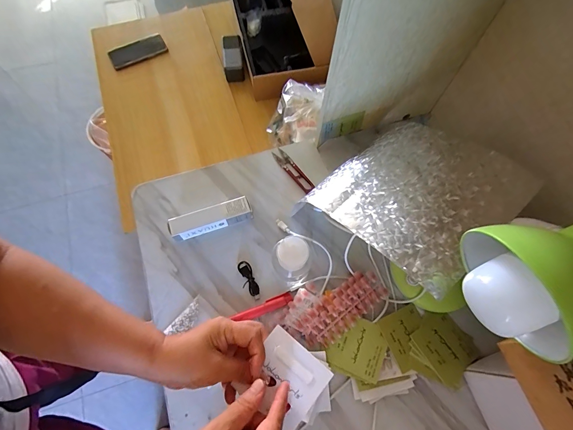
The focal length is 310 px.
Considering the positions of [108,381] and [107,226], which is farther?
[107,226]

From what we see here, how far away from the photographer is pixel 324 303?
498mm

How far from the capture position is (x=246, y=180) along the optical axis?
595 millimetres

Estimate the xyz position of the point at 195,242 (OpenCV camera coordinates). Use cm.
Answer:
(-15.8, 4.9, 55.0)

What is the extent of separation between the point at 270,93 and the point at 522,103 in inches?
25.12

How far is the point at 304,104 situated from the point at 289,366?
0.595 metres

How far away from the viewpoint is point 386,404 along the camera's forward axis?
1.504 feet

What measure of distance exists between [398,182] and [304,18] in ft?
1.708

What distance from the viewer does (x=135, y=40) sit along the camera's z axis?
1.075 metres

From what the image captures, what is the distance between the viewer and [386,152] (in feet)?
1.571

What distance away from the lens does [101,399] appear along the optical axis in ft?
3.639

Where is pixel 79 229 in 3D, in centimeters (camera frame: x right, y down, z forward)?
(-93.1, 6.5, 141.1)

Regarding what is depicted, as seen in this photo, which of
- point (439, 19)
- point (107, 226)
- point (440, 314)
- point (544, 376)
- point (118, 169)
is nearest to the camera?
point (544, 376)

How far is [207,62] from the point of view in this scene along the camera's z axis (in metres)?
0.991

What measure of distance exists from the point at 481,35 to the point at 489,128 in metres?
0.141

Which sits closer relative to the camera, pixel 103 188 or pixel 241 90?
pixel 241 90

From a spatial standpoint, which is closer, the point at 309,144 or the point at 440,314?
the point at 440,314

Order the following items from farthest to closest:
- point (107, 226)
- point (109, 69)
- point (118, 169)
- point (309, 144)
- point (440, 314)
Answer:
point (107, 226) > point (109, 69) > point (118, 169) > point (309, 144) > point (440, 314)

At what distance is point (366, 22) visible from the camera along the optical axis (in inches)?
15.22

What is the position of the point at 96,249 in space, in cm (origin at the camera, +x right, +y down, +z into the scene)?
(-82.2, 14.9, 135.7)

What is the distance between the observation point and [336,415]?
45.3 centimetres

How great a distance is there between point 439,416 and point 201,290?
405 millimetres

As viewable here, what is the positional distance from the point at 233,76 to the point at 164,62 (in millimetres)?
265
